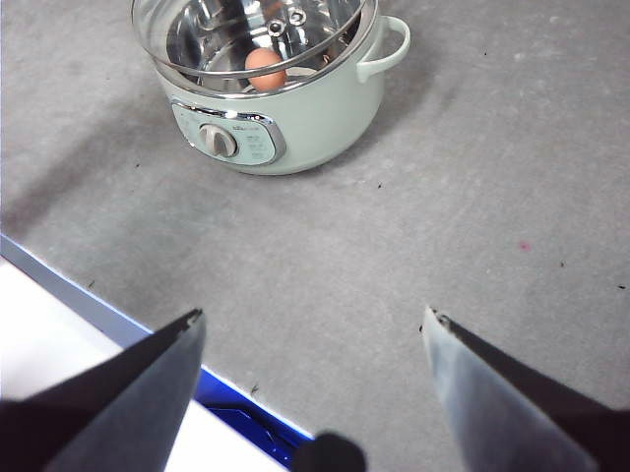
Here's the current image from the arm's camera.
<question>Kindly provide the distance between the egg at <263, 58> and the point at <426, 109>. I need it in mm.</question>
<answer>Roughly 199 mm in a straight line.</answer>
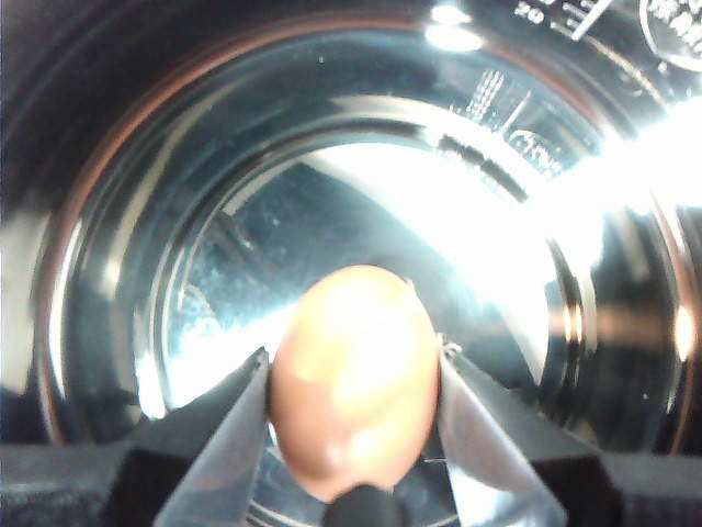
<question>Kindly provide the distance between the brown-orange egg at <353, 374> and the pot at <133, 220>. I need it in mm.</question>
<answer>Roughly 86 mm in a straight line.</answer>
